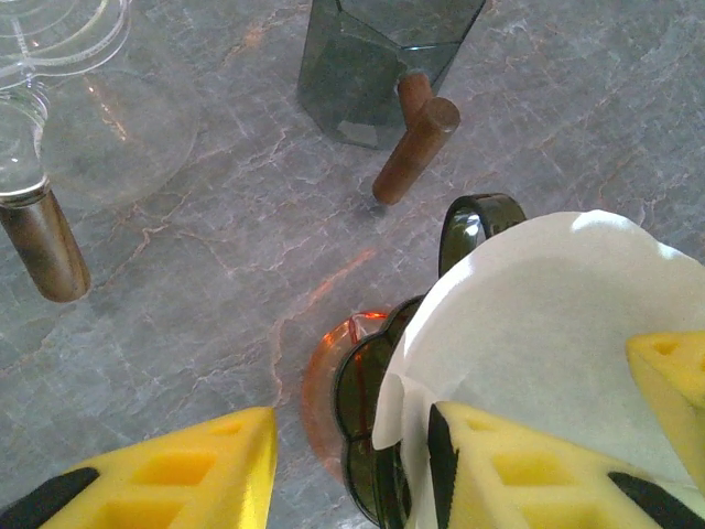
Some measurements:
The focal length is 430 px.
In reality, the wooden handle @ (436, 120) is 1.9 centimetres wide.
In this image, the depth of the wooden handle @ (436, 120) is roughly 19.8 centimetres.
